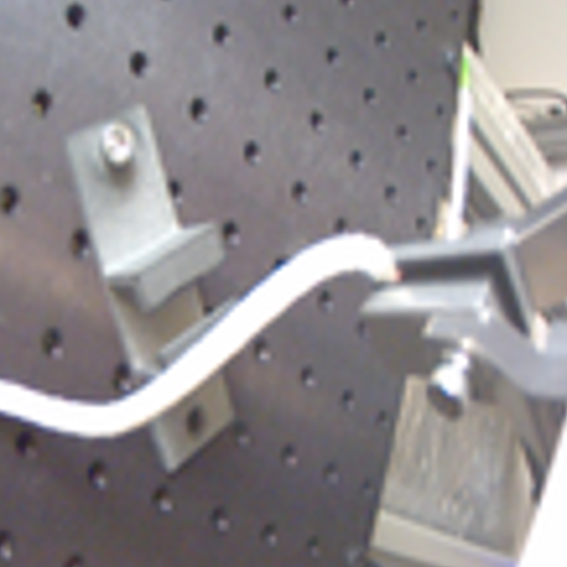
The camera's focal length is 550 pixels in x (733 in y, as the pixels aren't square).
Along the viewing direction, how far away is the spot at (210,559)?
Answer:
I'd estimate 18.5 cm.
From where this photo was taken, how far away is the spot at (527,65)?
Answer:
Roughly 127.6 cm.
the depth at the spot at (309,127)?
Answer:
Roughly 21.5 cm.
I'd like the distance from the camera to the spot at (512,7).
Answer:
Close to 135.8 cm.
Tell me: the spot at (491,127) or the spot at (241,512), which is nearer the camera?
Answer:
The spot at (241,512) is closer.
